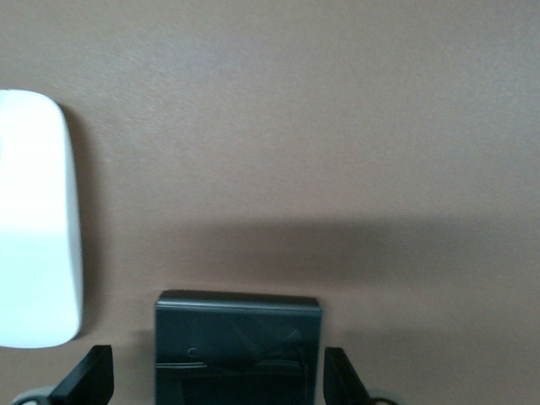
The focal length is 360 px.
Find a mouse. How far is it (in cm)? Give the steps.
Pixel: (14, 283)
Edges: (13, 89), (13, 347)
Apparent size = 347 - 89 = 258 px
Actual size ≈ 11.5 cm
Distance from the camera = focal length × actual size / apparent size = 360 × 11.5 / 258 = 16.0 cm
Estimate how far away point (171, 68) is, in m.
0.16
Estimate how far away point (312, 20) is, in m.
0.15
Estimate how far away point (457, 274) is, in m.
0.17
